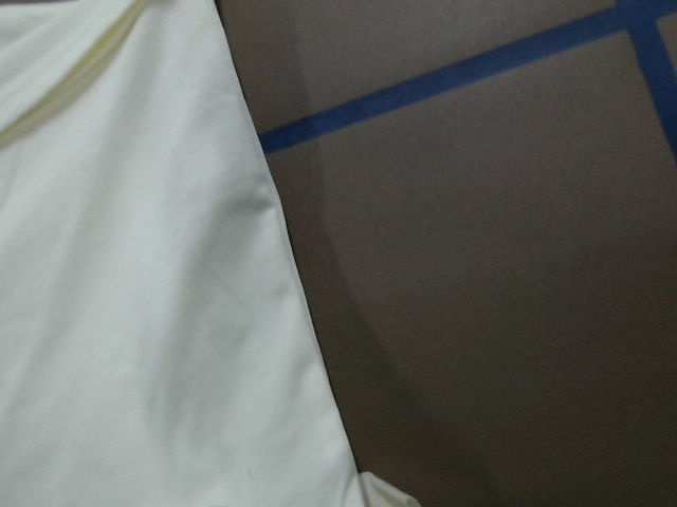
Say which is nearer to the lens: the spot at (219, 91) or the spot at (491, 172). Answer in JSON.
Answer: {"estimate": "spot at (491, 172)"}
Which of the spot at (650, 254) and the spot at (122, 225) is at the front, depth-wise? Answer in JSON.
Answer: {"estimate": "spot at (650, 254)"}
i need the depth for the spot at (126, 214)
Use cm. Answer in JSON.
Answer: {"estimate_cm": 21.6}
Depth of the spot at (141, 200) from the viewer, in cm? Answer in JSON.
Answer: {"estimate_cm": 21.5}
